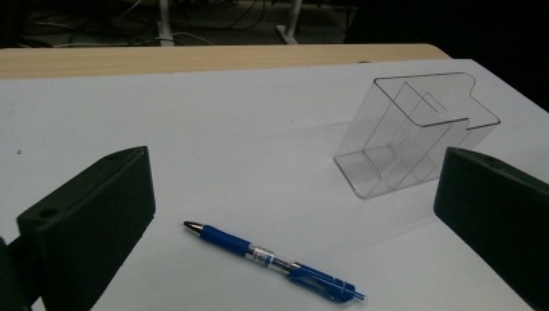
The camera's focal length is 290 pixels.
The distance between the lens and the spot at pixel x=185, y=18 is 69 inches.
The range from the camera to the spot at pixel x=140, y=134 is 11 inches.
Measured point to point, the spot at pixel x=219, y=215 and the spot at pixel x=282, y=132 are 5 inches apart.
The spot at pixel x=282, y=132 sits 13 inches from the camera.
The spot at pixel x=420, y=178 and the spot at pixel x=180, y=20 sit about 70 inches from each other.
